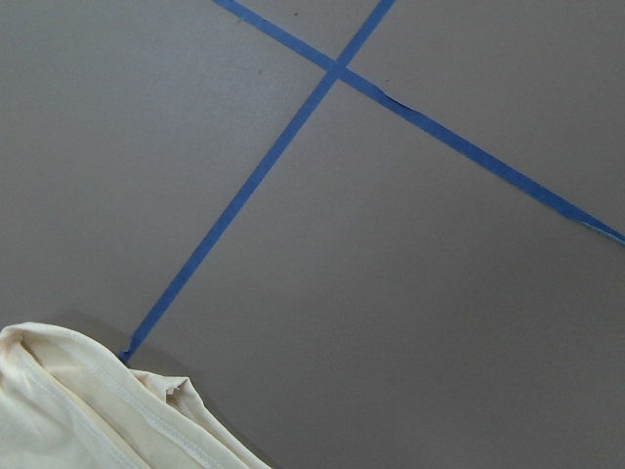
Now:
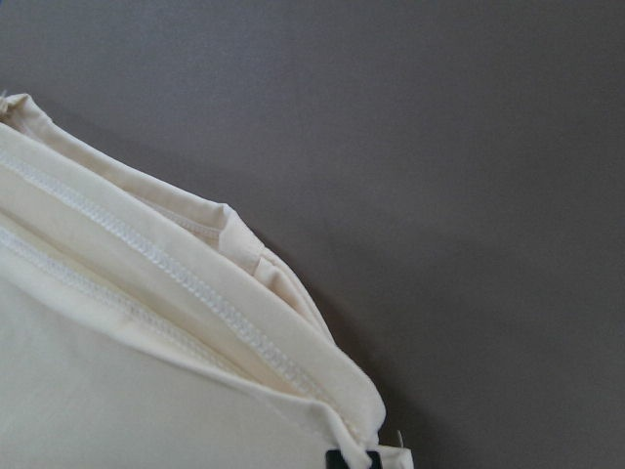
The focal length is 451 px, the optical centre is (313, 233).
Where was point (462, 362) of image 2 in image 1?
out of view
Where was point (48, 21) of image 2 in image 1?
[218, 323]
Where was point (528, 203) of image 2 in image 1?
out of view
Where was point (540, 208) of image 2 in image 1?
out of view
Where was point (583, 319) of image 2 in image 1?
out of view
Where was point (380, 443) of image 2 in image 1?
out of view
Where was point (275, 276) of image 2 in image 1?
out of view
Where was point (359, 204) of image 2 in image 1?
out of view
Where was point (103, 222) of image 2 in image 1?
out of view
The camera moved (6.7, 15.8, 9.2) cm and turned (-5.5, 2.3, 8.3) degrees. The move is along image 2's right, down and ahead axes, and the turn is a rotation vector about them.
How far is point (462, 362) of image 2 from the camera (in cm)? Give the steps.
In image 1: out of view, so can't triangulate
Depth by eye: about 19.1 cm
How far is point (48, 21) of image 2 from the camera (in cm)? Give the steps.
In image 1: (218, 323)
Lens distortion: small
With the camera's turn undone = (218, 323) rotated by (5.5, -2.3, -8.3) degrees = (211, 293)
Parallax in y = 293 - 21 = 272 px
Pixels from centre = 293 - 233 = 60 px
Depth = (focal length * move down - pixels from centre * move ahead) / parallax = (451 * 15.8 - 60 * 9.2) / 272 = (7125.8 - 552) / 272 = 6573.8 / 272 = 24.2 cm
